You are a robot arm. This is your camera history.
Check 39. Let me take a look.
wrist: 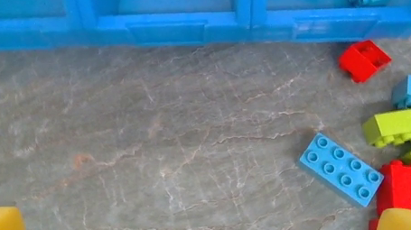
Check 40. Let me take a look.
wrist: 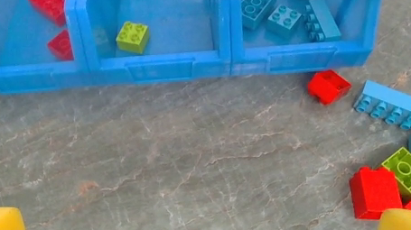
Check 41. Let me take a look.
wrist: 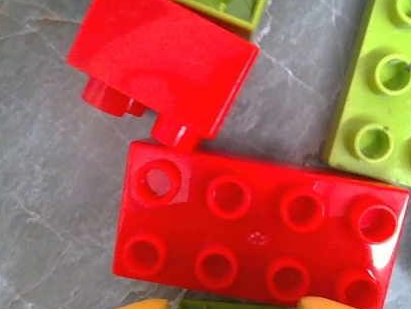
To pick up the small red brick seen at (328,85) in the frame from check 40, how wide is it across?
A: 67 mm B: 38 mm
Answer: B
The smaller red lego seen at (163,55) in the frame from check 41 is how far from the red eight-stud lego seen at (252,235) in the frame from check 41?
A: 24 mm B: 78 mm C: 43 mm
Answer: C
